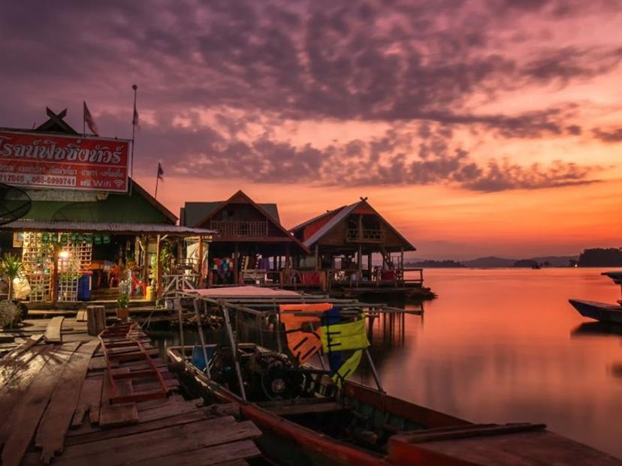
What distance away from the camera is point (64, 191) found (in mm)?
24656

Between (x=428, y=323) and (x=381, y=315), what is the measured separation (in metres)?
6.04

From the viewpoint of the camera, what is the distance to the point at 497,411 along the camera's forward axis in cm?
1447

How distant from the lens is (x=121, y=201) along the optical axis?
2588cm

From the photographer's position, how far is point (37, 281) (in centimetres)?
2097

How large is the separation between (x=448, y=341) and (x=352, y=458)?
22.7 m

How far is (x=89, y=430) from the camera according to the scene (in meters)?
6.32

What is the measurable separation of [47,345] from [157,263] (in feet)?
31.5

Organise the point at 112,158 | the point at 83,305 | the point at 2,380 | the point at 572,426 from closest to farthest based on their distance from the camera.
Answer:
the point at 2,380, the point at 572,426, the point at 83,305, the point at 112,158

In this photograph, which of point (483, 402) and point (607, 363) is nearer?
point (483, 402)

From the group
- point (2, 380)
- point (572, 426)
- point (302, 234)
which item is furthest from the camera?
point (302, 234)

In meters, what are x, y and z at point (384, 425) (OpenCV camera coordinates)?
(1.12, 2.95, 7.83)

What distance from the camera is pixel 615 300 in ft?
194

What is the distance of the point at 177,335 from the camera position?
74.4ft

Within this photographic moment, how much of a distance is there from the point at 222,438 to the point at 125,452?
108 cm

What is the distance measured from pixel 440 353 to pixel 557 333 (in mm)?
11783

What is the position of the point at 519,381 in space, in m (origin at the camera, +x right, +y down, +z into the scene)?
(7.38, 5.27, 18.14)

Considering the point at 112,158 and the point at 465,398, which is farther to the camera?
the point at 112,158

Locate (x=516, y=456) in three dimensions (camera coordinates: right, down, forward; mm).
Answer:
(1744, 1900, 4348)

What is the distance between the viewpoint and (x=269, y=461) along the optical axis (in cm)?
739

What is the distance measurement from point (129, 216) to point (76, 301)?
605 cm

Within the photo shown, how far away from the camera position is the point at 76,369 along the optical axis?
9.77 m
